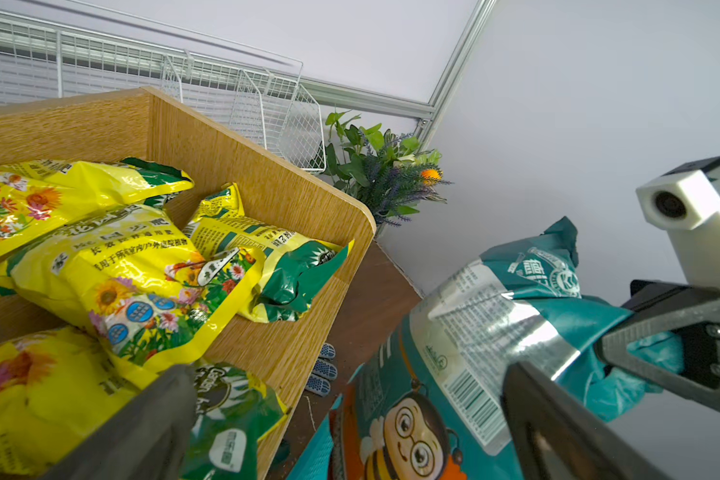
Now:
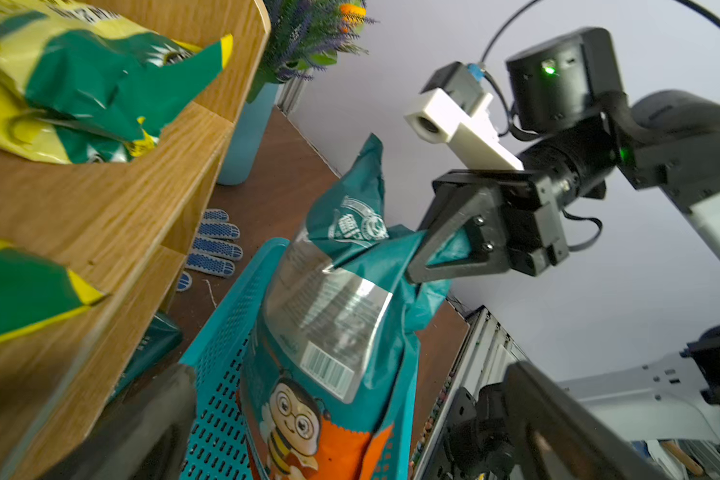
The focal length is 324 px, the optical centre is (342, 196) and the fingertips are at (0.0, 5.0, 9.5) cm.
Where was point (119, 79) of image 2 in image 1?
[298, 276]
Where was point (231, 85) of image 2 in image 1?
[349, 262]
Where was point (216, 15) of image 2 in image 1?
[344, 225]
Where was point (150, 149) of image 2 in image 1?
[307, 312]
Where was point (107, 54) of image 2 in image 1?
[295, 264]
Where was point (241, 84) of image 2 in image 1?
[356, 261]
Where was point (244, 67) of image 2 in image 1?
[359, 252]
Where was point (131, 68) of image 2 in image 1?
[304, 269]
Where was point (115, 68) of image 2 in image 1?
[298, 271]
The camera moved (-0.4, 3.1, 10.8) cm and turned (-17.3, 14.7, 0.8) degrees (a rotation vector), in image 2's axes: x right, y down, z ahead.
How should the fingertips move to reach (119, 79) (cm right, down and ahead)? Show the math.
Same point in image 1: (298, 276)
Lens distortion: small, but non-square pixels can throw off triangulation
Estimated depth ≈ 13.6 cm
Right of the camera ≈ -9.4 cm
Down from the camera ≈ -4.6 cm
From the fingertips = (right, down, depth) − fingertips = (-9.4, -4.6, 13.6) − (0.0, 5.0, 9.5) = (-9.4, -9.6, 4.1) cm
Between the fingers? no
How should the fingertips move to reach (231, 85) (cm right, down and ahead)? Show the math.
Same point in image 1: (349, 262)
Lens distortion: small, but non-square pixels can throw off triangulation
Estimated depth ≈ 20.7 cm
Right of the camera ≈ -7.1 cm
Down from the camera ≈ -6.7 cm
From the fingertips = (right, down, depth) − fingertips = (-7.1, -6.7, 20.7) − (0.0, 5.0, 9.5) = (-7.1, -11.7, 11.2) cm
Between the fingers? no
